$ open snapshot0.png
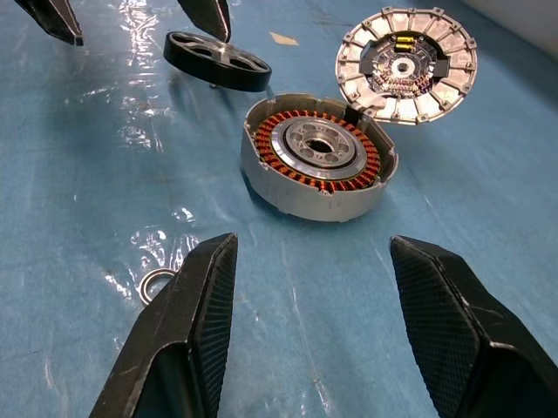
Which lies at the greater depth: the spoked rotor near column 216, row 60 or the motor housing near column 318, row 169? The spoked rotor
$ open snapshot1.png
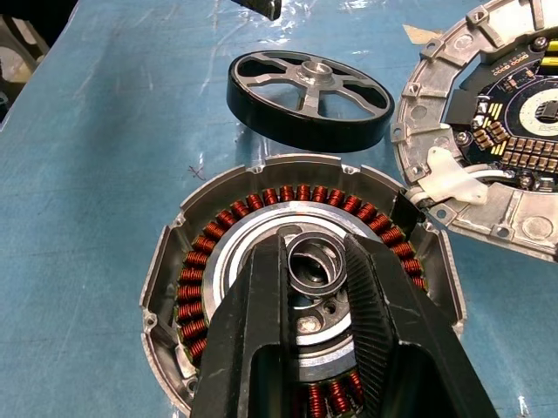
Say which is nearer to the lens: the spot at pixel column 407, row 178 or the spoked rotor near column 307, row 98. The spot at pixel column 407, row 178
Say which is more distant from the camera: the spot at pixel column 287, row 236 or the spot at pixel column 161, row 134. The spot at pixel column 161, row 134
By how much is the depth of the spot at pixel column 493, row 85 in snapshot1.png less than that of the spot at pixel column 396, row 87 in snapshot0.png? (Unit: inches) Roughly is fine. 5 inches
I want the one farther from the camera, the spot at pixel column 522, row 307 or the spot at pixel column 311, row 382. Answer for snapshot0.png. The spot at pixel column 522, row 307
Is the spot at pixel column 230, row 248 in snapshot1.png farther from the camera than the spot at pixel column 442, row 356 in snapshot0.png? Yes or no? Yes
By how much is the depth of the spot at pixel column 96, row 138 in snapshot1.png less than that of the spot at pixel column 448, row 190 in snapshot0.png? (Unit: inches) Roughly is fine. 2 inches
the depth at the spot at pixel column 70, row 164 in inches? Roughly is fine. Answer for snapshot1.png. 8 inches
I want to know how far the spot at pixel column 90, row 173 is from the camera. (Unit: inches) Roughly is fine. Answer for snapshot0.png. 8 inches
